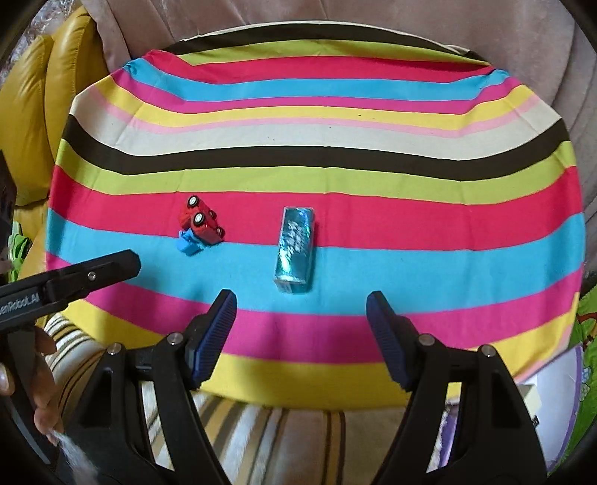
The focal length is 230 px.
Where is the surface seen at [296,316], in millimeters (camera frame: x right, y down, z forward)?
(-5, 70, 184)

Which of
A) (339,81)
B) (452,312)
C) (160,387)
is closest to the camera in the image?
(160,387)

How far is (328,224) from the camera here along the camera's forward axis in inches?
9.10

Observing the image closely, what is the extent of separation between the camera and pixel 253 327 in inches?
7.10

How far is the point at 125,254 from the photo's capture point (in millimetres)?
116

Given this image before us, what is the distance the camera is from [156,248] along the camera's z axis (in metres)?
0.224

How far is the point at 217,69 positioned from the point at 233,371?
57.4 centimetres

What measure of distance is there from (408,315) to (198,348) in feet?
0.568

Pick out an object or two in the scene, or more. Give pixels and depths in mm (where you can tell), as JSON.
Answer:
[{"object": "yellow leather seat", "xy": [49, 86]}, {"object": "striped cloth", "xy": [336, 157], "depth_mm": 285}]

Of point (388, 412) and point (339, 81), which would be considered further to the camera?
point (339, 81)

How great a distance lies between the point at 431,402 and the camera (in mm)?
43

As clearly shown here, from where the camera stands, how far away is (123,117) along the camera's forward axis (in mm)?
307

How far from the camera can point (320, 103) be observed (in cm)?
36.6

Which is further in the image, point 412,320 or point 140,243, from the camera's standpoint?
point 140,243

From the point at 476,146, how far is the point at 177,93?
1.941 feet

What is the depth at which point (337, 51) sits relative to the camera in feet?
1.249

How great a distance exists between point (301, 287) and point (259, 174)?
0.155 meters

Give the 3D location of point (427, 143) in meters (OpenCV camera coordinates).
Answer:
(0.194, -0.138, 0.301)
